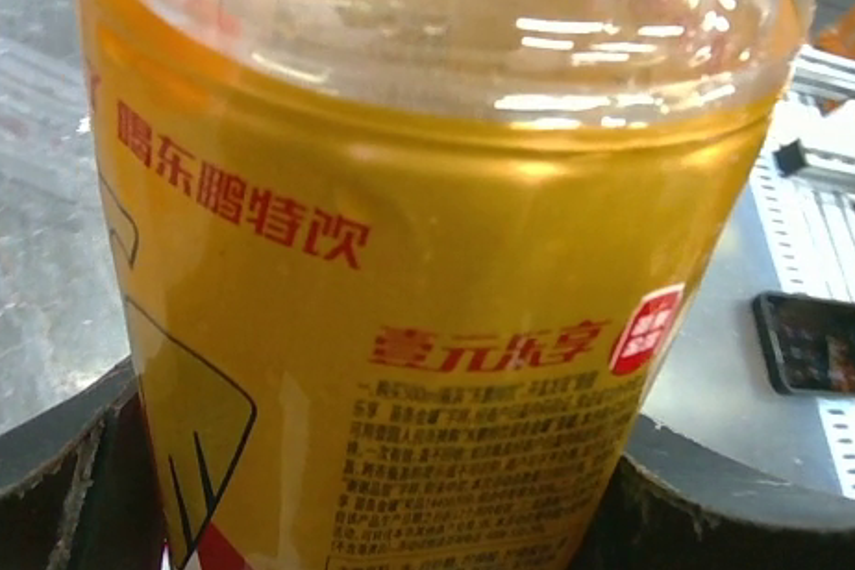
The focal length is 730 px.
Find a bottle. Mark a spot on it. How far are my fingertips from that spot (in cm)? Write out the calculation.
Where the fingertips would meet: at (347, 349), depth ≈ 14.9 cm
Bottle: at (439, 71), depth ≈ 5.3 cm
Forward = object depth - fingertip depth = 5.3 - 14.9 = -9.6 cm
Right of the fingertips ≈ 0.8 cm
Down from the fingertips ≈ -3.3 cm
Straight-line distance = √(forward² + right² + down²) = √((-9.6)² + 0.8² + (-3.3)²) = 10.2 cm
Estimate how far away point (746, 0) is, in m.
0.060
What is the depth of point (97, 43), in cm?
6.3
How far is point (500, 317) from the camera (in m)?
0.060
